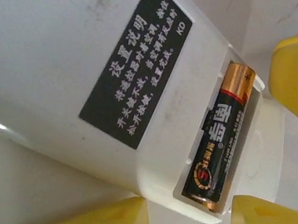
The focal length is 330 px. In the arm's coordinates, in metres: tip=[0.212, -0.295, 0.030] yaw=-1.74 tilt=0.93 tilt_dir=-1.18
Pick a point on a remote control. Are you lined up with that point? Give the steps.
Remote control: at (42, 16)
Where the gripper would land if it went straight down: (189, 212)
Error right in the picture ≈ -0.044 m
Error up in the picture ≈ 0.049 m
Picture right, in the arm's axes = (cos(yaw), sin(yaw)) = (cos(-1.74), sin(-1.74)) = (-0.168, -0.986)
Picture up, in the arm's axes = (-sin(yaw), cos(yaw)) = (0.986, -0.168)
Move = error right * picture right + error up * picture up = -0.044 * (-0.168, -0.986) + 0.049 * (0.986, -0.168) = (0.056, 0.035) m
New position = tip + move = (0.212, -0.295) + (0.056, 0.035) = (0.268, -0.260) m
Length of the move = sqrt(0.056^2 + 0.035^2) = 0.066 m
Lined up (within 0.02 m)? 0.066 >= 0.02, so no
